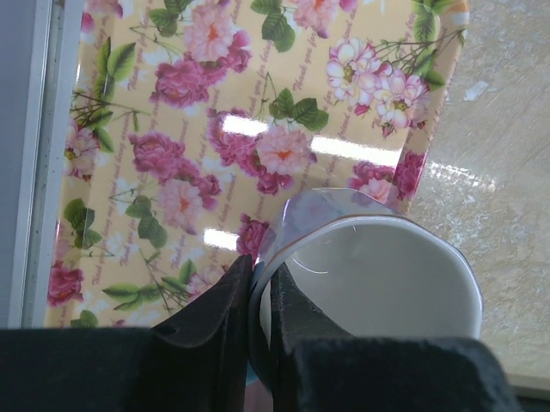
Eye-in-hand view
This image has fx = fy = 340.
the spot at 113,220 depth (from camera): 224 millimetres
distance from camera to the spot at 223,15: 198 millimetres
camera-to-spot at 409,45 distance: 201 millimetres
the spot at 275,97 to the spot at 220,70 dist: 37 millimetres
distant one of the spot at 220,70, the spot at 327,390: the spot at 220,70
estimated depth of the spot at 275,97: 207 millimetres
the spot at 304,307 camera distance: 88 millimetres
